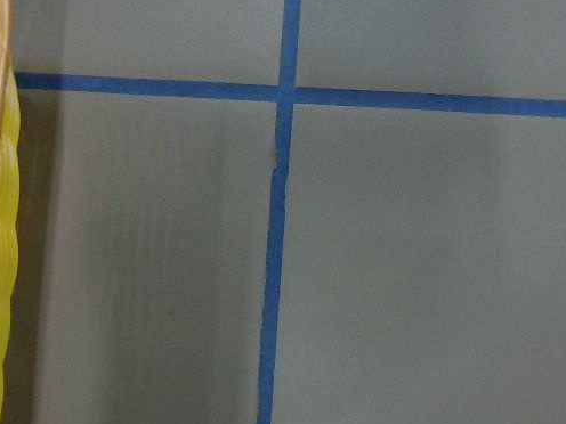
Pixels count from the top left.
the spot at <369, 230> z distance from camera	12.7 in
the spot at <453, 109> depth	12.5 in
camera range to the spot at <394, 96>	12.6 in
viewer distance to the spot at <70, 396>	13.0 in
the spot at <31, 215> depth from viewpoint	13.1 in
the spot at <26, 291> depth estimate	13.1 in
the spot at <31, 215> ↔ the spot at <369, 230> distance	8.3 in
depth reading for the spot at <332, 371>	12.7 in
